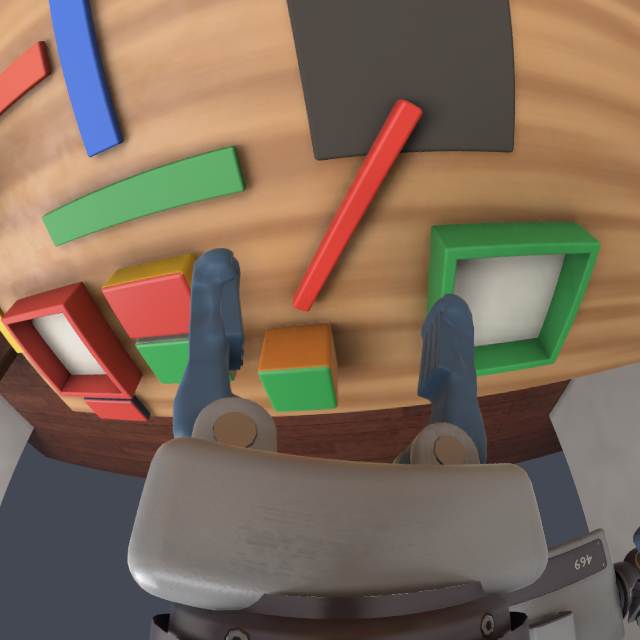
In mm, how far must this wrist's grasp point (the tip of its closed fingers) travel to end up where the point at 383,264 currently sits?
116

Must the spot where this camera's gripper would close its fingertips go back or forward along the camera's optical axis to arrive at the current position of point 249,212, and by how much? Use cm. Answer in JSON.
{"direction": "forward", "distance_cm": 8.1}

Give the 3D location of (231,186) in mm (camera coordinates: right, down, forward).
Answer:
(-54, -82, 184)

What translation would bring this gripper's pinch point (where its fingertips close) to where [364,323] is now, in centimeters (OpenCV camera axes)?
(3.0, 1.3, 14.3)

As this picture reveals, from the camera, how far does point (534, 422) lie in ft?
5.97

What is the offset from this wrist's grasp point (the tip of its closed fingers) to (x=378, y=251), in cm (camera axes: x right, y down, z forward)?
(3.4, -3.7, 9.9)

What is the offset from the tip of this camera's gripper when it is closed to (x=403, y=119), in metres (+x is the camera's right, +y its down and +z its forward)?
(0.038, -0.097, 0.024)

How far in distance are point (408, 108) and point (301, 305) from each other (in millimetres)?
151

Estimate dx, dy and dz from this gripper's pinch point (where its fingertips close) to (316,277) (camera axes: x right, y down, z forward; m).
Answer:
(-0.009, -0.018, 0.097)

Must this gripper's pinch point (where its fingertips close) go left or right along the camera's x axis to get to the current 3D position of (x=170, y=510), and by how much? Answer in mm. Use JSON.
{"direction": "left", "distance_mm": 27}

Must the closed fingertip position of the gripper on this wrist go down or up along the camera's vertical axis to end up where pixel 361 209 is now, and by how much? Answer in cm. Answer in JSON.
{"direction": "up", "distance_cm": 5.5}

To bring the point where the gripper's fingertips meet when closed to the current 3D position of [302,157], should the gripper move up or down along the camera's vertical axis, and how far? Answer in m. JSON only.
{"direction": "up", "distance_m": 0.088}

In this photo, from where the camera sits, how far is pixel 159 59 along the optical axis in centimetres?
13.3

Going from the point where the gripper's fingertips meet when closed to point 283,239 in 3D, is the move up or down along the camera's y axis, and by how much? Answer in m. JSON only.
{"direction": "up", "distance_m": 0.045}

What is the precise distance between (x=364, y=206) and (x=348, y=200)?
0.01m

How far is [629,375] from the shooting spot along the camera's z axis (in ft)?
3.30

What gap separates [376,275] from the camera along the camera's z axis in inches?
9.22

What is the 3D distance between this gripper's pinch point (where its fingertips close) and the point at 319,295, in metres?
0.12

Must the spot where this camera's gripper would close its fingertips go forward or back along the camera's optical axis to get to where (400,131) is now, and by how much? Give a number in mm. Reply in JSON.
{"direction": "forward", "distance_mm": 29}
